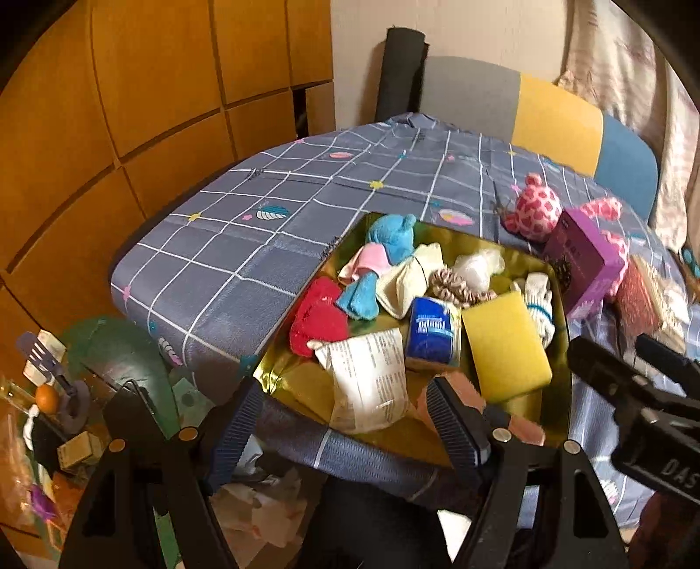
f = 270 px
(1) As seen in the photo, which lies farther from the camera: the spot at pixel (198, 370) or the spot at pixel (324, 120)?
Solution: spot at pixel (324, 120)
(2) Give me the depth of the spot at pixel (237, 345). Give it in centimetres. Just the number.
Solution: 28.4
(3) Please report how much more distance separates the camera from the spot at pixel (346, 76) than from the spot at pixel (299, 452). Give it in centimetres. Just the number.
Solution: 78.2
